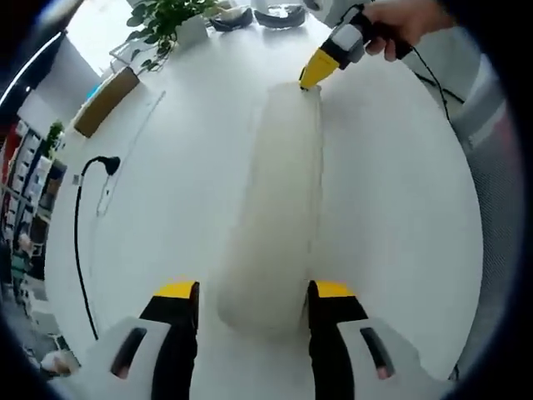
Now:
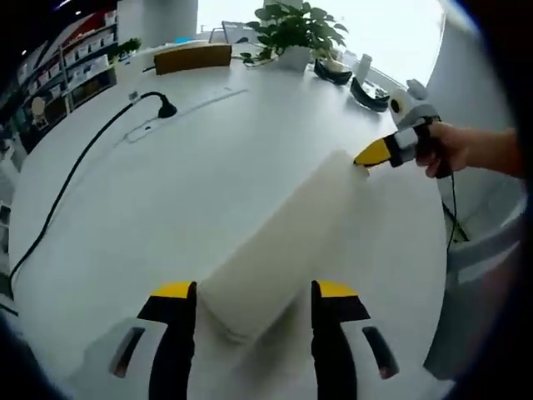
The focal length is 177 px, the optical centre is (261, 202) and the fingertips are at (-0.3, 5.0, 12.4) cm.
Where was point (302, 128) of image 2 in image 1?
[236, 88]
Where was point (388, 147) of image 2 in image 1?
[331, 55]
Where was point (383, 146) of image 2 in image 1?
[325, 56]
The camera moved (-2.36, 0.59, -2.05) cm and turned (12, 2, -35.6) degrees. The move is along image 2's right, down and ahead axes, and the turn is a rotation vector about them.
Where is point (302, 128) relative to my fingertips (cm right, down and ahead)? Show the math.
Match in image 1: (236, 88)
Lens distortion: too large to triangulate
Depth ≈ 28.9 cm
Right of the camera ≈ 7.4 cm
Down from the camera ≈ -13.0 cm
From the fingertips = (right, down, depth) - fingertips = (7.4, -13.0, 28.9) - (-0.3, 5.0, 12.4) = (7.7, -18.0, 16.5) cm
Is that point where the fingertips would close? no
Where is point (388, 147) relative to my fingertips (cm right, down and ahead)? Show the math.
Match in image 1: (331, 55)
Lens distortion: too large to triangulate
Depth ≈ 16.9 cm
Right of the camera ≈ 15.8 cm
Down from the camera ≈ -6.8 cm
From the fingertips = (right, down, depth) - fingertips = (15.8, -6.8, 16.9) - (-0.3, 5.0, 12.4) = (16.1, -11.8, 4.5) cm
Is that point where the fingertips would close? no
